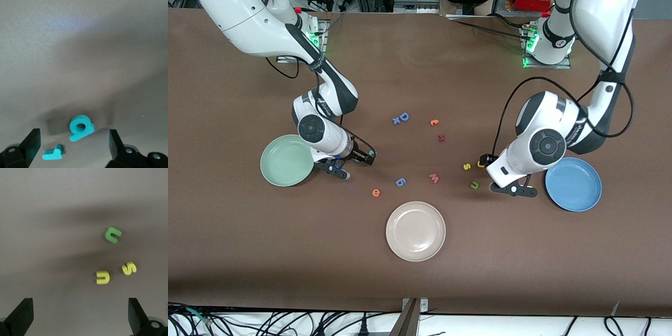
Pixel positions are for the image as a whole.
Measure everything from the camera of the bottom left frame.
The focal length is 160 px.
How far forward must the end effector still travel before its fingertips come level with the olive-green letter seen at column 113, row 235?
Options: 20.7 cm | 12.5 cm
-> 12.5 cm
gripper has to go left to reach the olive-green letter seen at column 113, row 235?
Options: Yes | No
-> No
